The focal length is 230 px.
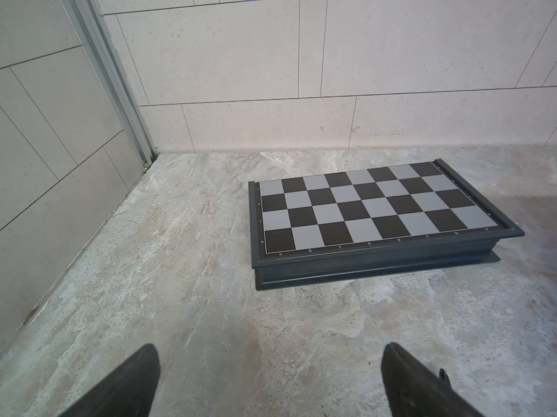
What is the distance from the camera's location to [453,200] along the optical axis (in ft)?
0.818

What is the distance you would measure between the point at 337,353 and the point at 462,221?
0.555 feet

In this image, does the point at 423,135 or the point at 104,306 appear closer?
the point at 104,306

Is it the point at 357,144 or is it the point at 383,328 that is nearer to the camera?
the point at 383,328

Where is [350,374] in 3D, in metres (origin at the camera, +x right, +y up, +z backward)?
(0.055, -0.118, -0.175)

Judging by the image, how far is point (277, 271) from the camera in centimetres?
22.3

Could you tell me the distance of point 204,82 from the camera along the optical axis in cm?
39.6

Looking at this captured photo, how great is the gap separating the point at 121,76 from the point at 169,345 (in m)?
0.409

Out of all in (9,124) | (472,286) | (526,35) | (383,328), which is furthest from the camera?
(526,35)

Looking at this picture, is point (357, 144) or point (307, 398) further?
point (357, 144)

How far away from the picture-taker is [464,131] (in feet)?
1.371

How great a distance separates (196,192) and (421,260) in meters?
0.300

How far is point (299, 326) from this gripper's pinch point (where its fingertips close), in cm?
12.2

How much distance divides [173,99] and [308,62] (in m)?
0.239

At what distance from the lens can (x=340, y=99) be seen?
39.9 centimetres

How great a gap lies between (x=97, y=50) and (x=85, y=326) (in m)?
0.373

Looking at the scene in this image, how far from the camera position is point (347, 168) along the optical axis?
37.1 centimetres

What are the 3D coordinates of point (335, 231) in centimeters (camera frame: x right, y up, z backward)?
(5.5, -2.1, -22.8)

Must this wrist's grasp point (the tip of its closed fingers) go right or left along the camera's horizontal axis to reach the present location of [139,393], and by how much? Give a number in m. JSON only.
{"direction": "left", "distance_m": 0.044}

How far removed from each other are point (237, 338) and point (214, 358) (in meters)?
0.023

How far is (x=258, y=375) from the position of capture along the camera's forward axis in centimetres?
17.8

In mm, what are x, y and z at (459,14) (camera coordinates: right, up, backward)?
(246, 247, -332)

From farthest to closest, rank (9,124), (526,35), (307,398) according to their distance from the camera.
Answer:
(526,35)
(9,124)
(307,398)

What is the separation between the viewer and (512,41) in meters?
0.348

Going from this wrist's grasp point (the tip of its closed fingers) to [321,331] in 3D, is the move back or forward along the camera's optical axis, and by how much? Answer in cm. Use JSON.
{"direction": "forward", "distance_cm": 10.7}

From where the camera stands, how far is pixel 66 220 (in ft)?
1.029

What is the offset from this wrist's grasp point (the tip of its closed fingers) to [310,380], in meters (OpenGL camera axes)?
(0.027, -0.069, -0.082)
